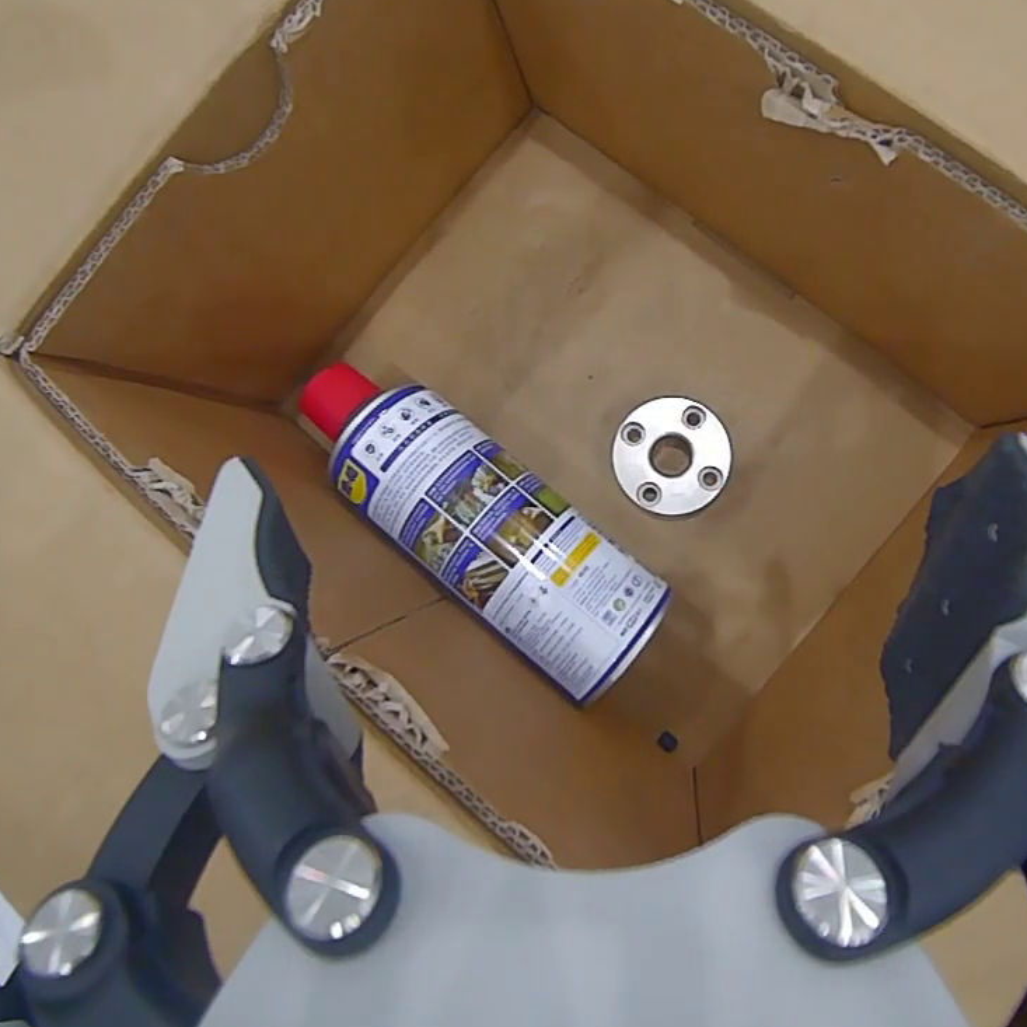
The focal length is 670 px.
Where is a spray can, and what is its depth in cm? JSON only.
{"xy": [495, 524], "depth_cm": 28.0}
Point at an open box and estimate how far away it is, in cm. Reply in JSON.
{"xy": [725, 132], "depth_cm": 25.3}
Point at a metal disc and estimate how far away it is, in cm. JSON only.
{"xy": [673, 457], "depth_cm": 33.0}
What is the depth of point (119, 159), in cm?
21.2
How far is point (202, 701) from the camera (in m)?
0.080
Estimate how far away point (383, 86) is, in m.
0.268
